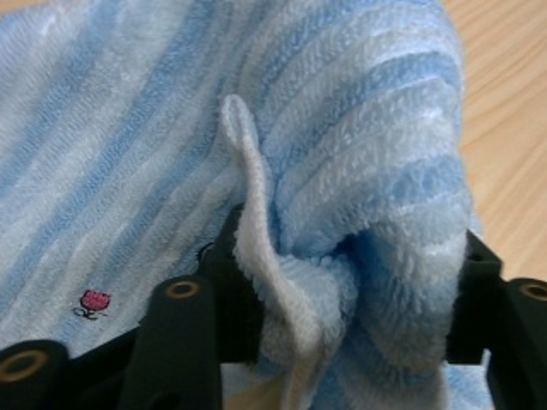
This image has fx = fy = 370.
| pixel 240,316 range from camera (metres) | 0.077 |
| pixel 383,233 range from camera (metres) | 0.068 |
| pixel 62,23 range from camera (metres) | 0.133 |
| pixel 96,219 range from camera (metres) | 0.108 |
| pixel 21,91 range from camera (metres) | 0.128 |
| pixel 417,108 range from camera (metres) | 0.069 |
